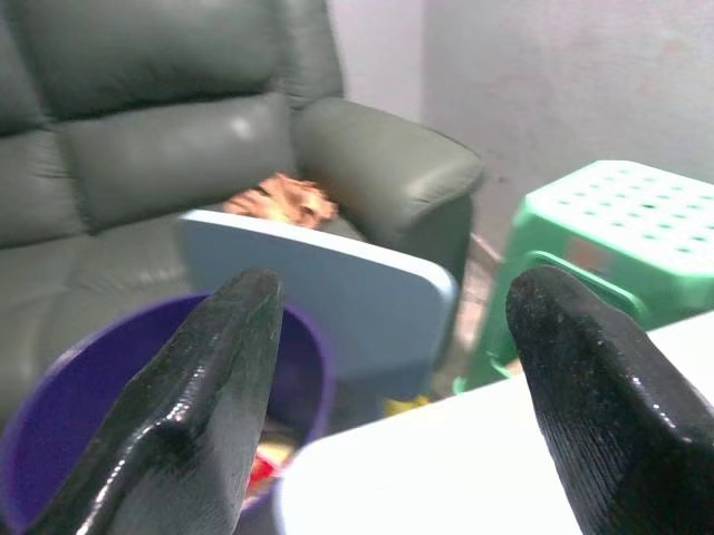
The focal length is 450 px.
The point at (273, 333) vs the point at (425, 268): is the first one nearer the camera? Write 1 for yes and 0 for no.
1
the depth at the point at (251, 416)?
The camera is 7.8 centimetres from the point at (251, 416).
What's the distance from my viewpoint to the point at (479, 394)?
Estimated at 18.8 centimetres.
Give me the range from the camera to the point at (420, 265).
45.7 centimetres from the camera.
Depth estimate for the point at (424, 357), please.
Roughly 48.6 centimetres from the viewpoint.
